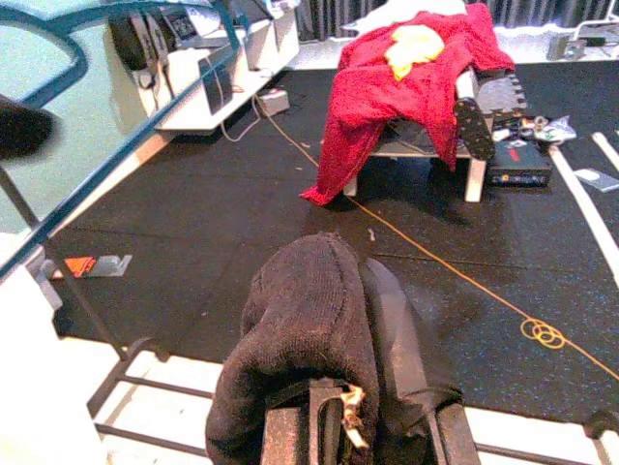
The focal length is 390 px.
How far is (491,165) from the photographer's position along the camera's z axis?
141.9 centimetres

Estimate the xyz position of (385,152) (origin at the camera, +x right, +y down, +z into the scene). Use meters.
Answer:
(0.264, -0.265, 1.357)

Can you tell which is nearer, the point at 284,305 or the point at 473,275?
the point at 284,305

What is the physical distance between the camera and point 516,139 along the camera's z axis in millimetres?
1544

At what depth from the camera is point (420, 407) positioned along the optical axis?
6.4 centimetres

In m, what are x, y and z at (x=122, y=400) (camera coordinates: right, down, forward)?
(-0.448, 0.410, 0.940)

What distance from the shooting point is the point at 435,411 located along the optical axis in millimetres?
65

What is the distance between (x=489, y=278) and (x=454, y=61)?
2.048 ft

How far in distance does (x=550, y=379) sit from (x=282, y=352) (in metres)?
0.99

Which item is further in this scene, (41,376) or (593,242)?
(593,242)

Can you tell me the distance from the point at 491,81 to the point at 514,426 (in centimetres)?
93.5

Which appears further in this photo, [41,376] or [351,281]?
[41,376]

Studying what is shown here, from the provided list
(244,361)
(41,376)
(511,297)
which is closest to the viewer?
(244,361)

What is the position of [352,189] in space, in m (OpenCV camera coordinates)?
(0.164, -0.150, 1.476)

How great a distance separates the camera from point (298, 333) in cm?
6.7

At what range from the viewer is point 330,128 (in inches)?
48.99

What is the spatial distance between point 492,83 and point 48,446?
4.391 ft

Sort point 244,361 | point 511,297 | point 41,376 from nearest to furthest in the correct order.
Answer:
point 244,361
point 41,376
point 511,297

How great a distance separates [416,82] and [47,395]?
114.8cm

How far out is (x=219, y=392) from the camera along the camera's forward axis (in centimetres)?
8.5

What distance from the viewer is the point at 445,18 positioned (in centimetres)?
136.5

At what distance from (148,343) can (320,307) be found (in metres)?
0.98

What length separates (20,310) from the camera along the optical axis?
585 mm
